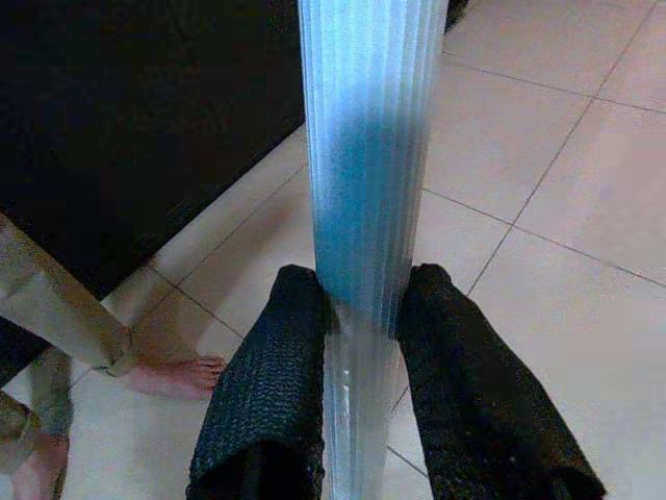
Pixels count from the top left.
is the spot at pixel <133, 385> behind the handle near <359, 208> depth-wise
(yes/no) Yes
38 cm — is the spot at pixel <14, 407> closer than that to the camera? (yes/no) No
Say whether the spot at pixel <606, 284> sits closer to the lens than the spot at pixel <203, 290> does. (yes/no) Yes
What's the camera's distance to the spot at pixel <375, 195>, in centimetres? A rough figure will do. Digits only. 7
